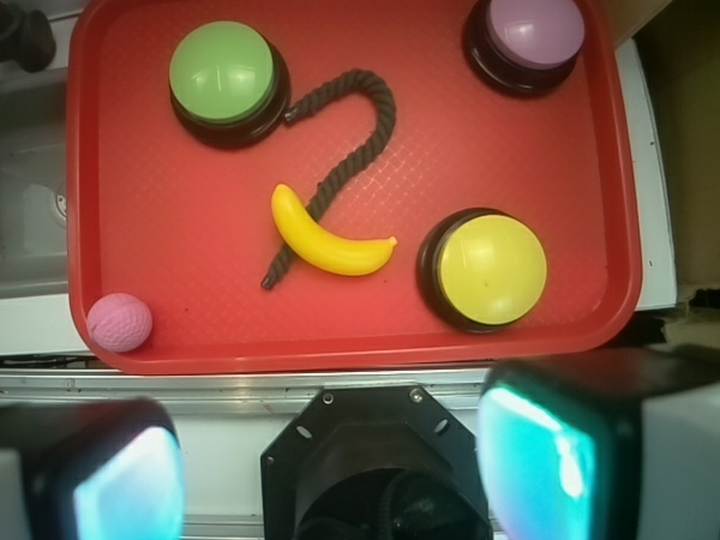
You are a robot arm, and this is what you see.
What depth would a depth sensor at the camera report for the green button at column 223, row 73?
Around 250 mm
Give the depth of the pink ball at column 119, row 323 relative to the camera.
Around 237 mm
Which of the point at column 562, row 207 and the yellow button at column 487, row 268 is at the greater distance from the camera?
The point at column 562, row 207
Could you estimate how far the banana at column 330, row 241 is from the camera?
Around 259 mm
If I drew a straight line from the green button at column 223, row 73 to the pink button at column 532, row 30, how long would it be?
Around 212 mm
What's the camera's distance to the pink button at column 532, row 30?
Around 271 mm
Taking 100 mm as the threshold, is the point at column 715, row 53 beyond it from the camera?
Yep
